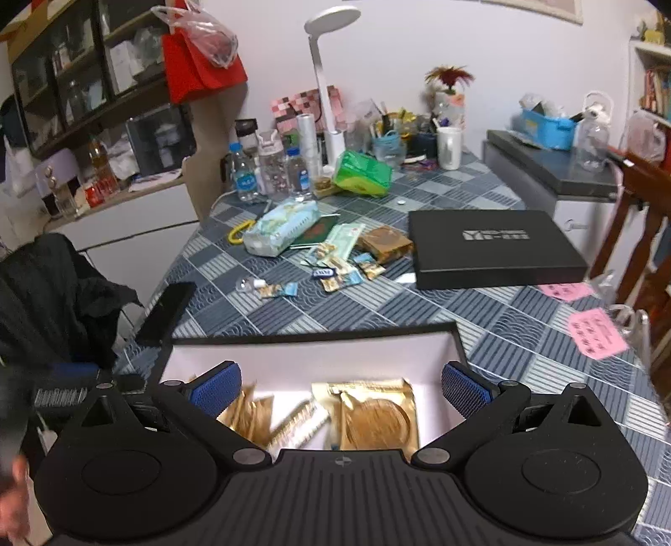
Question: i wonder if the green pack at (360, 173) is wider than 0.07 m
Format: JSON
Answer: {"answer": true}

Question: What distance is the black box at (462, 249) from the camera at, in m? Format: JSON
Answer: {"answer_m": 0.503}

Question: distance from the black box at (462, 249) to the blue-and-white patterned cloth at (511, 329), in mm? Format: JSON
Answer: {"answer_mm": 163}

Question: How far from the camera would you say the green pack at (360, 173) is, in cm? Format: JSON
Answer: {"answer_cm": 72.7}

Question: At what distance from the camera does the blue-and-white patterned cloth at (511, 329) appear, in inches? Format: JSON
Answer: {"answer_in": 16.1}

